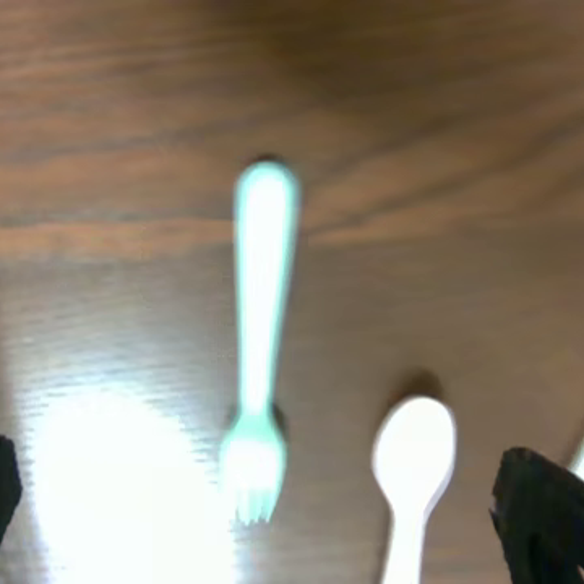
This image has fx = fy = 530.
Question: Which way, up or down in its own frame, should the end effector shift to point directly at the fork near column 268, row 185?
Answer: Up

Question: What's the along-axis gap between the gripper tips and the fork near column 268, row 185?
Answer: 14.1 cm

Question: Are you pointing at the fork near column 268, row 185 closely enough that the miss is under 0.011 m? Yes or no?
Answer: No

